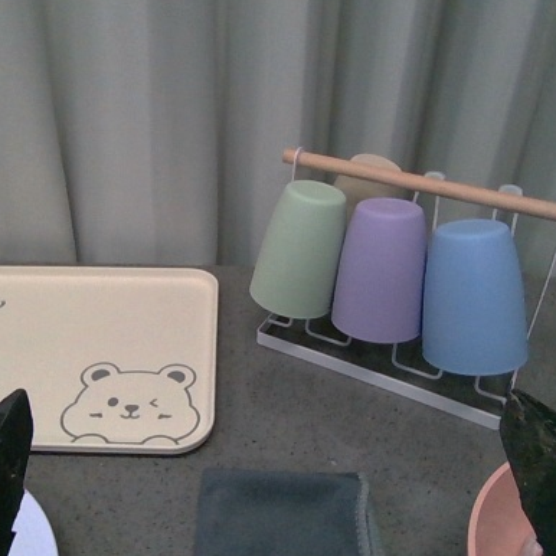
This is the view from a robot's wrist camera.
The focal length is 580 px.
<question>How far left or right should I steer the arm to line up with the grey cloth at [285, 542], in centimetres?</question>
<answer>4.3 cm to the right</answer>
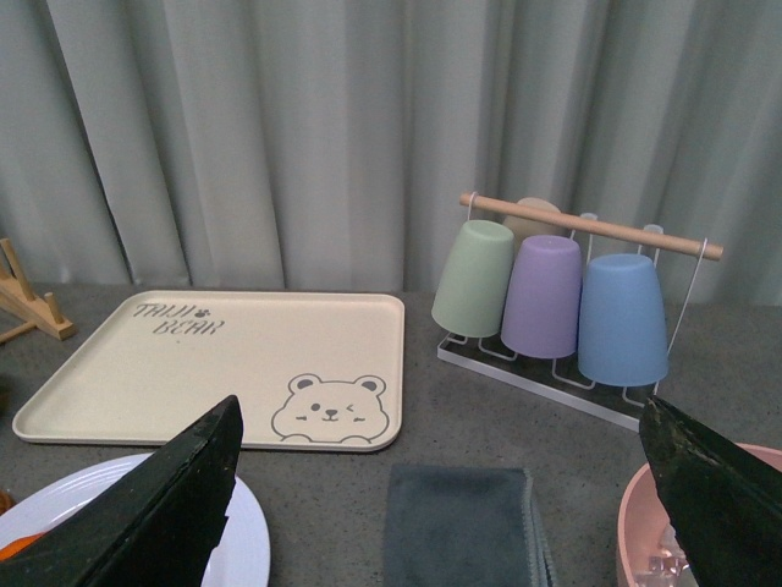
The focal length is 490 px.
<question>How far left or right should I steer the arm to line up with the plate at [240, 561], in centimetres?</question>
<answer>11.6 cm to the left</answer>
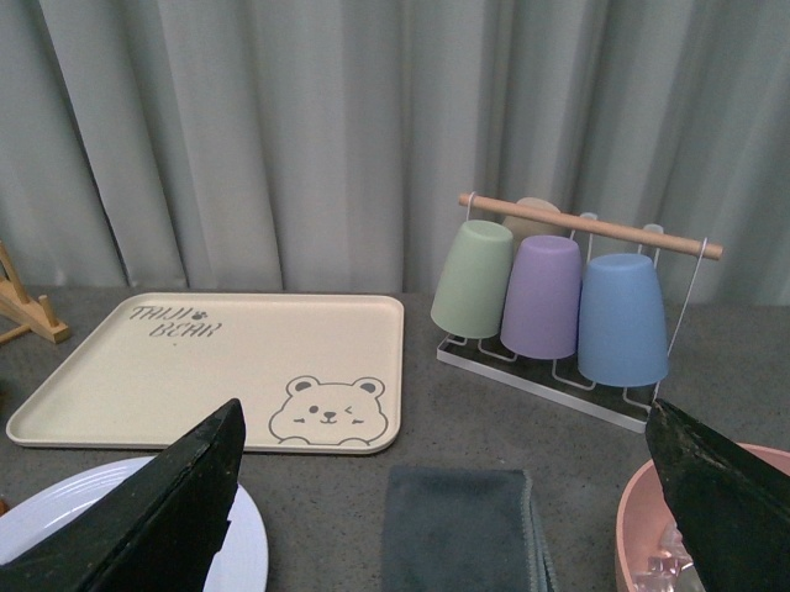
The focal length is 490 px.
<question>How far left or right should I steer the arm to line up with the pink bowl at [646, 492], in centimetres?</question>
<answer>15.8 cm to the right</answer>
